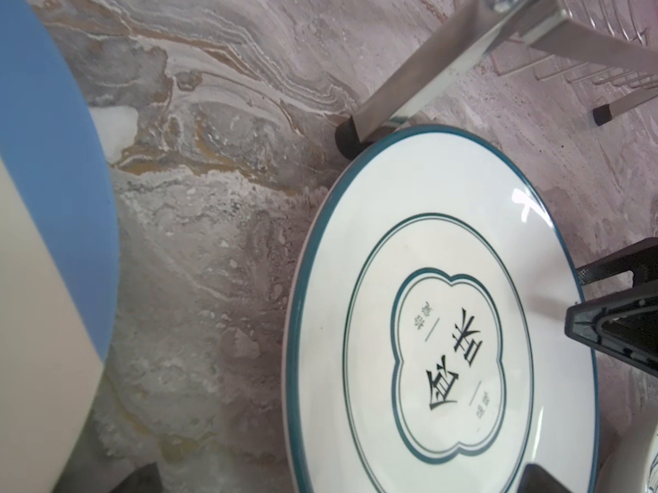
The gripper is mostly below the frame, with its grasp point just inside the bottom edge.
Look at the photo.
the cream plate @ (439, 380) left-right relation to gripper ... Right.
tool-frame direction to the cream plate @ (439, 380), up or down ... Down.
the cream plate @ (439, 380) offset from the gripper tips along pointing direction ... 6.9 cm.
